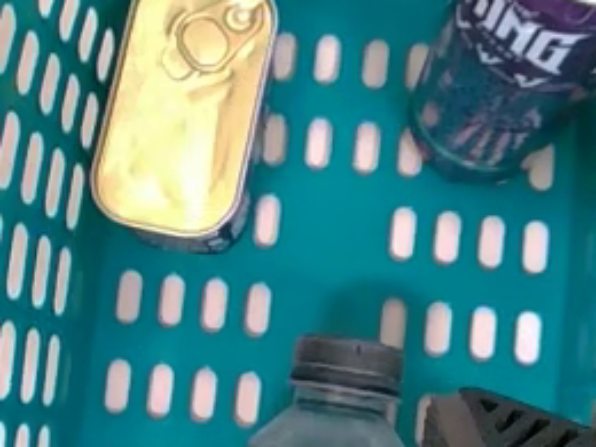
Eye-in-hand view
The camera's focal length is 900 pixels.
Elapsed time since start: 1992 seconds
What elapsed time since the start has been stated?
1992 seconds.
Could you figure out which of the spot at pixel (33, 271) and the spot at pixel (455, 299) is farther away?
The spot at pixel (455, 299).
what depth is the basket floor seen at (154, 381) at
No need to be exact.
36 cm.
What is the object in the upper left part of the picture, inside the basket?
A tin with a gold pull-tab lid.
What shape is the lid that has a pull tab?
The lid is a rectangle with rounded corners.
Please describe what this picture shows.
The picture shows a teal slotted plastic basket holding a gold-topped tin, a dark can with printed lettering and a clear bottle with a dark cap, with part of a black gripper visible at the lower right.
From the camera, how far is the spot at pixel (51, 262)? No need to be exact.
33 cm.
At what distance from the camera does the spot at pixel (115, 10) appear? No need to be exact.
37 cm.
